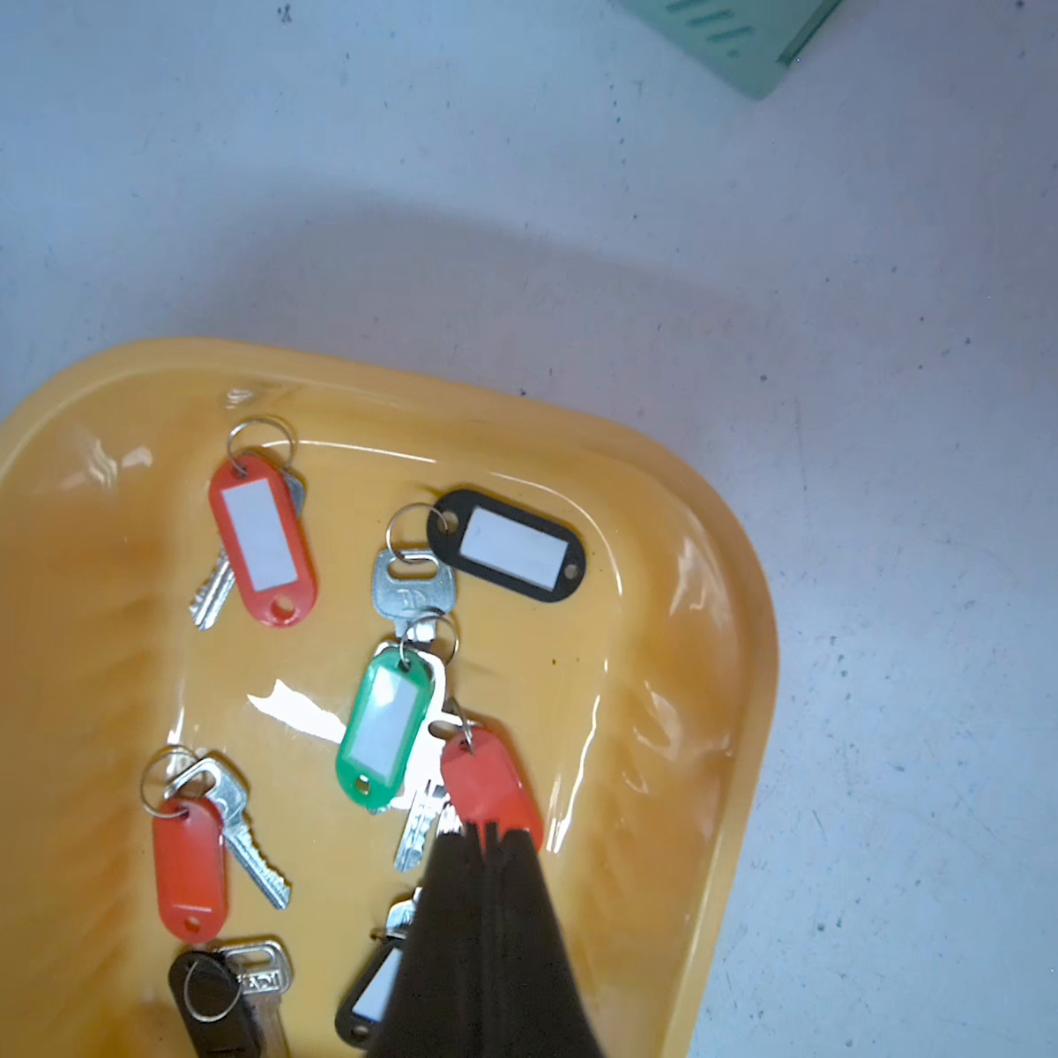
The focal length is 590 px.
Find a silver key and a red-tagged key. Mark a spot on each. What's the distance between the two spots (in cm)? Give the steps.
Silver key: pixel (227, 795), depth ≈ 18.8 cm
Red-tagged key: pixel (262, 534), depth ≈ 17.4 cm
Difference across the image ≈ 7.9 cm
Depth difference = 18.8 − 17.4 = 1.4 cm
Straight-line distance = √(difference across the image² + depth difference²) = √(7.9² + 1.4²) = 8.0 cm
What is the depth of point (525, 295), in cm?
16.9
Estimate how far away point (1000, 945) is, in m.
0.204
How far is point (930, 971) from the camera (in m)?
0.205
